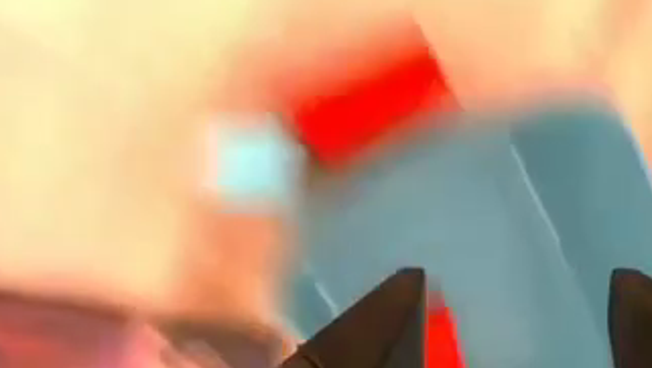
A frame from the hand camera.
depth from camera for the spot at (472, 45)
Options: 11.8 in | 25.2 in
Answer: 11.8 in
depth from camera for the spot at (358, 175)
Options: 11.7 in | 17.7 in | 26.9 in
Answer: 11.7 in
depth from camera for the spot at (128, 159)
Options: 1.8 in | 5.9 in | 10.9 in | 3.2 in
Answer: 10.9 in
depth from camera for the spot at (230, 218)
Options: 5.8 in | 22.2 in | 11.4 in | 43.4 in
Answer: 11.4 in
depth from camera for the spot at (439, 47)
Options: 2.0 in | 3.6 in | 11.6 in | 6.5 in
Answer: 11.6 in
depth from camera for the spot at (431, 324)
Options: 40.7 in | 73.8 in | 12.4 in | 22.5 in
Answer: 12.4 in
